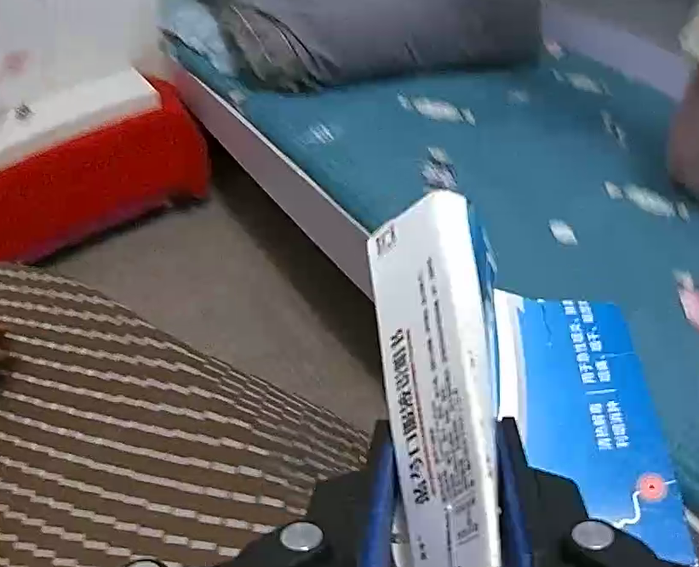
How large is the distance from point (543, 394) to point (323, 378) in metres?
0.984

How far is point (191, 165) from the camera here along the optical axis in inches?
56.46

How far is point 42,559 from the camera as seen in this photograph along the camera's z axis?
0.171m

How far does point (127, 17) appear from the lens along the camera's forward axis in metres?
1.360

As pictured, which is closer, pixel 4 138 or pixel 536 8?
pixel 4 138

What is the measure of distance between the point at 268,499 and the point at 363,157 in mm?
820

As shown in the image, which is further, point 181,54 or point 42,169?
point 181,54

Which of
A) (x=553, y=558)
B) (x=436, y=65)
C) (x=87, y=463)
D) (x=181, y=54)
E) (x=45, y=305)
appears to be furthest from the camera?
(x=181, y=54)

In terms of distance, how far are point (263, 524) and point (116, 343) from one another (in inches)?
5.02

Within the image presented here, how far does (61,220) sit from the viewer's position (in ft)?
4.163

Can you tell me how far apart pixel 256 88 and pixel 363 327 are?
620 millimetres

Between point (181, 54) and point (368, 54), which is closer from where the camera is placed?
point (368, 54)

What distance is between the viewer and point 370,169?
92.1cm

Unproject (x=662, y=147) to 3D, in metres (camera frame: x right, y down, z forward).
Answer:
(0.741, -0.342, 1.070)

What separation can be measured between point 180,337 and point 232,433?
3.359 feet

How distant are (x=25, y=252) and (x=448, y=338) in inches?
57.69

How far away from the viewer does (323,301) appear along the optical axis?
4.155ft

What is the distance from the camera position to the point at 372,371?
1114 mm

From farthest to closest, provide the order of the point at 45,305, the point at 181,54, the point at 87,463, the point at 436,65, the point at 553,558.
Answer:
the point at 181,54 → the point at 436,65 → the point at 45,305 → the point at 87,463 → the point at 553,558

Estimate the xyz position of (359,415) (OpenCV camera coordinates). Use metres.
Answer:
(0.017, 0.265, 1.037)

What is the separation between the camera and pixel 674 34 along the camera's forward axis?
4.084ft

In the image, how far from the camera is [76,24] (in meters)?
1.277

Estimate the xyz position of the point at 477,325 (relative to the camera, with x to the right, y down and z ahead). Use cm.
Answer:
(2.6, 0.9, 10.6)
